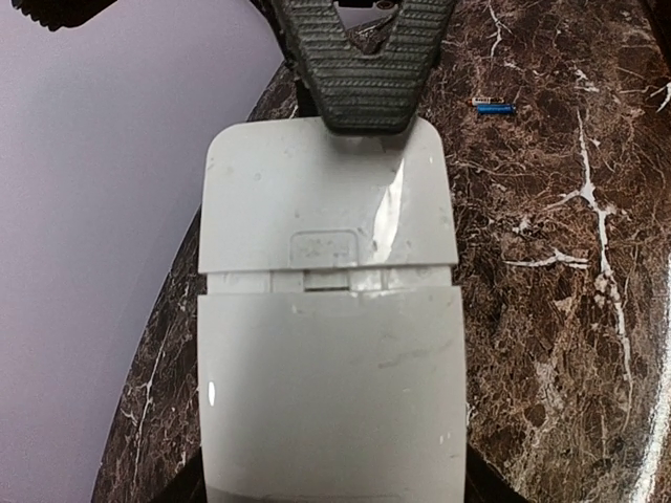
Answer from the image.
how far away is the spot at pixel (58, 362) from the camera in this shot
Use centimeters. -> 46.7 cm.
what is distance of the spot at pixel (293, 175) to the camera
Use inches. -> 3.0 in.
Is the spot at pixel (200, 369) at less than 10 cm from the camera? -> Yes.
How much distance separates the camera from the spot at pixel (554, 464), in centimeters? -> 18.2 cm.
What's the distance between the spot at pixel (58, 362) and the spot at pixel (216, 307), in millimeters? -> 609 mm.
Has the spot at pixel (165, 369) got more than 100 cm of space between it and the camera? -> No.
